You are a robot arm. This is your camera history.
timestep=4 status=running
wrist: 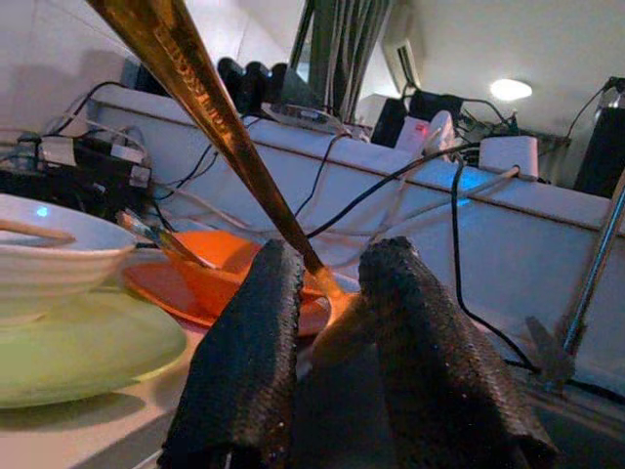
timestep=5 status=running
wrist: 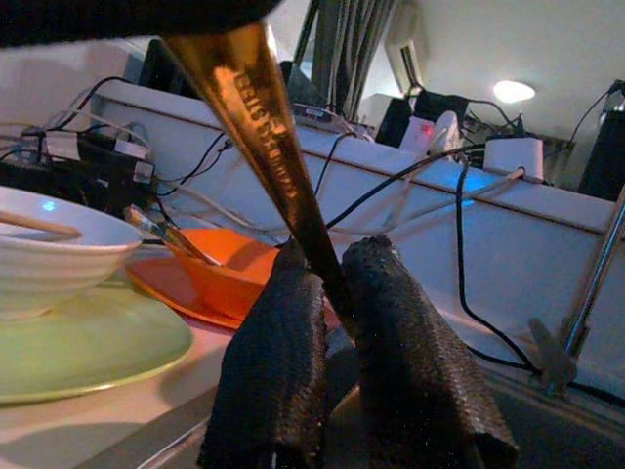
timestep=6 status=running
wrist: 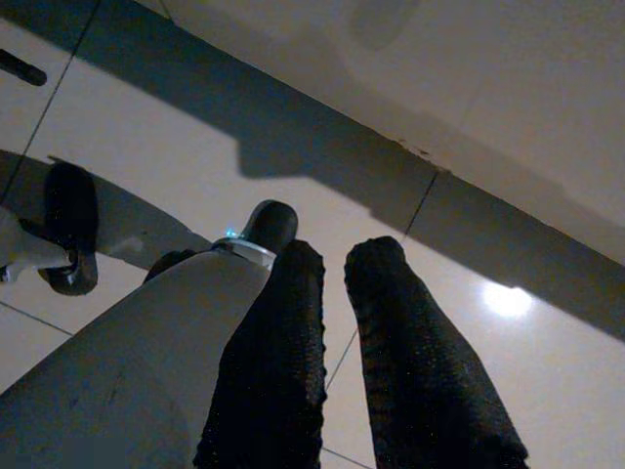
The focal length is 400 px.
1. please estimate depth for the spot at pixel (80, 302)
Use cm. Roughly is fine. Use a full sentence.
The camera is separated from the spot at pixel (80, 302) by 63 cm.
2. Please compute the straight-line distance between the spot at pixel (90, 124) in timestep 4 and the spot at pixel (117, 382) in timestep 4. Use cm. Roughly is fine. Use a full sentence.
Going straight from the spot at pixel (90, 124) in timestep 4 to the spot at pixel (117, 382) in timestep 4 covers 70 cm.
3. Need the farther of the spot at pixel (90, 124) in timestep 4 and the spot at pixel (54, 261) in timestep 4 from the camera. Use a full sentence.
Between the spot at pixel (90, 124) in timestep 4 and the spot at pixel (54, 261) in timestep 4, the object deeper in the scene is the spot at pixel (90, 124) in timestep 4.
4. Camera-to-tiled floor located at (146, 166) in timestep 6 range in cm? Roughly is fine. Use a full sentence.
The tiled floor located at (146, 166) in timestep 6 has a depth from the camera of 59 cm.
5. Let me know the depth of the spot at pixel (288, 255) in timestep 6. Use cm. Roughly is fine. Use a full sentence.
In camera coordinates, the spot at pixel (288, 255) in timestep 6 has a depth of 9 cm.
